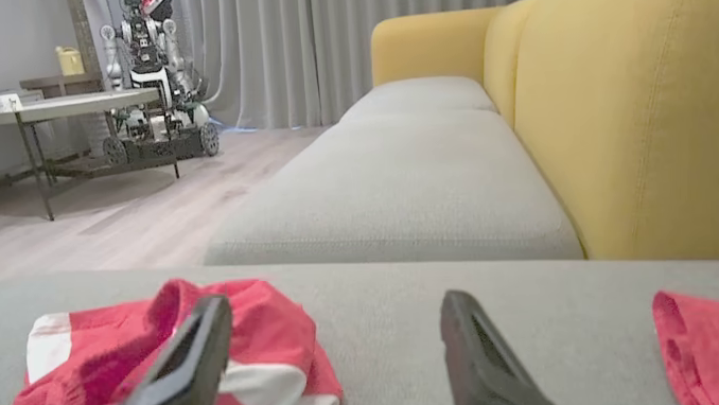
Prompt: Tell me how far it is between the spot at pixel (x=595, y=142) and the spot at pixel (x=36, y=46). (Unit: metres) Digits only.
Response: 3.43

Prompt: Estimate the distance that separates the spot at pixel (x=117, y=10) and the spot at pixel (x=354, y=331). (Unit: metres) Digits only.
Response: 4.14

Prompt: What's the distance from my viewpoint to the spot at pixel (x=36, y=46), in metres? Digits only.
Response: 3.13

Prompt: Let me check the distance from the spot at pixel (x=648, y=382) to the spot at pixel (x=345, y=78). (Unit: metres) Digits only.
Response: 3.65

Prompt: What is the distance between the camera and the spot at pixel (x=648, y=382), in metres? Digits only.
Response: 0.33

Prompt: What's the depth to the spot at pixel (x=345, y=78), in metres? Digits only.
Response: 3.83

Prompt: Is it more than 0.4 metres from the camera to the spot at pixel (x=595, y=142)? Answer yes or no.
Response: Yes.

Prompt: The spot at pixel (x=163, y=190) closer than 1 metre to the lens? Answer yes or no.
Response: No.

